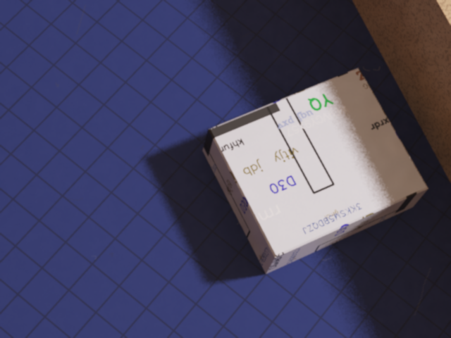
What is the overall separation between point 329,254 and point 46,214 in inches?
5.24

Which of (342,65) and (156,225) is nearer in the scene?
(156,225)

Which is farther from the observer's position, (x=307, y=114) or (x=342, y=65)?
(x=342, y=65)

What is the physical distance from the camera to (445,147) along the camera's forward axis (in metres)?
0.53

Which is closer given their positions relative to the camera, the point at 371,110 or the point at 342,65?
the point at 371,110

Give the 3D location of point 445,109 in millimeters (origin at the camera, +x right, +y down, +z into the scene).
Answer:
(103, -28, 512)

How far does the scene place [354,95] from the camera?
515 millimetres

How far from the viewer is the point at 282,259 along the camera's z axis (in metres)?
0.49

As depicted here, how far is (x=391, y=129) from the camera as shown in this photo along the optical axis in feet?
1.68

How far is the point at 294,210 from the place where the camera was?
1.609 ft

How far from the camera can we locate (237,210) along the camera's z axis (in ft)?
1.67

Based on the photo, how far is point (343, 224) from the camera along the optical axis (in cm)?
49.1

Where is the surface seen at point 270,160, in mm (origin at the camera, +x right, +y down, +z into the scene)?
(20, -4, 498)

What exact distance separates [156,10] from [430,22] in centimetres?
13.9

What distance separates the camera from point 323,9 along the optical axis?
56.2 centimetres

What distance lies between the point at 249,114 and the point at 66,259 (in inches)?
4.20

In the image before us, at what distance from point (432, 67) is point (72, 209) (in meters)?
0.18
